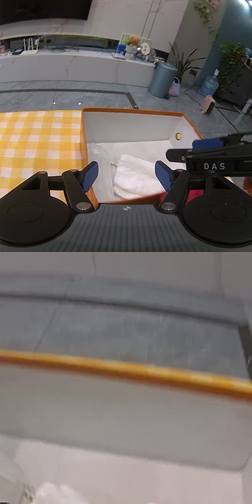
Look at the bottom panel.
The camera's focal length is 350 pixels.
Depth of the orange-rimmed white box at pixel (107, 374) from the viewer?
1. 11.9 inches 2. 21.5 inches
1

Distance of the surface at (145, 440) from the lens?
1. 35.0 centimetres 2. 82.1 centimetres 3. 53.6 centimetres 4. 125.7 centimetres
1

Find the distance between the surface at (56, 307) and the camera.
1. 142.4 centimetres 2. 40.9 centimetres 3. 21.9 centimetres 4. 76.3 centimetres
1

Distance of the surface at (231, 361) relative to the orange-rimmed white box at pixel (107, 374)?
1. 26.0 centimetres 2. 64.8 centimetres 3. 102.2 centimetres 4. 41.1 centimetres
3

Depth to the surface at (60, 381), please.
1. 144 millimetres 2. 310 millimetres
2

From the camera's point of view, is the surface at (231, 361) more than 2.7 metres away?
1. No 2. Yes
1

